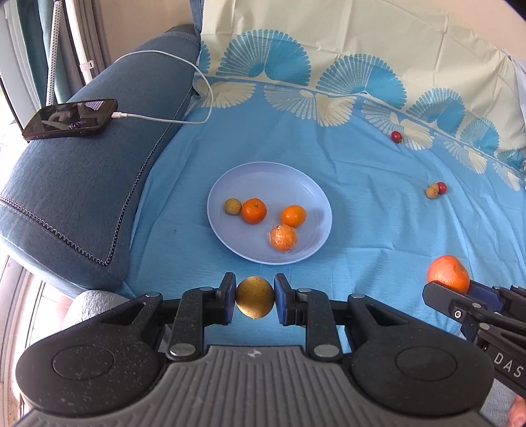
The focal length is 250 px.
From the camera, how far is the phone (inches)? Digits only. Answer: 10.3
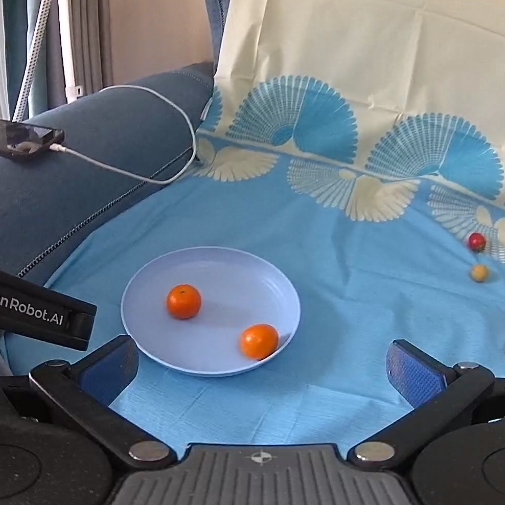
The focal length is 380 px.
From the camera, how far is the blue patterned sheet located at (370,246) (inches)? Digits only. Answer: 22.3
